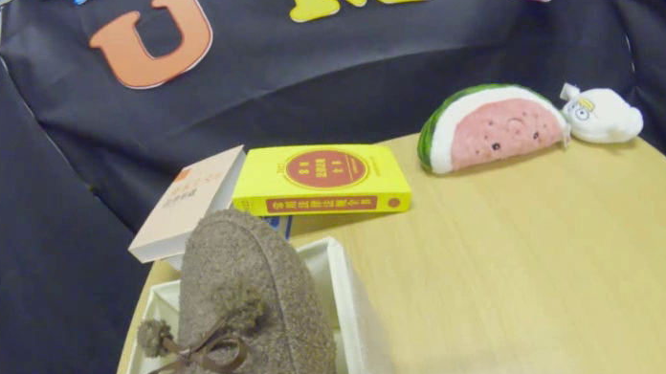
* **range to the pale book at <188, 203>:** 49 cm
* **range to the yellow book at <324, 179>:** 48 cm
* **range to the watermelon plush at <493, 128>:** 46 cm
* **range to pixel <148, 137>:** 75 cm
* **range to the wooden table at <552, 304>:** 26 cm
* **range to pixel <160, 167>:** 81 cm
